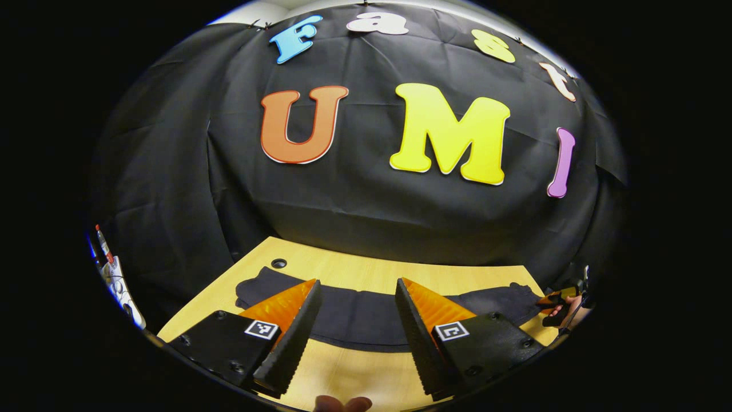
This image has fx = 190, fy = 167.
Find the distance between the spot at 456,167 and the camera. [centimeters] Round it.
47 centimeters
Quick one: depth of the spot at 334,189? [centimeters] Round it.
54 centimeters
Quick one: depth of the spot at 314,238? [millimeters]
649 millimeters
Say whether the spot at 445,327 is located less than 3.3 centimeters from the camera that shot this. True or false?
False
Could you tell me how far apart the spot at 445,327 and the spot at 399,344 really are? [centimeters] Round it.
35 centimeters
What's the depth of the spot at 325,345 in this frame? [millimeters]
284 millimeters
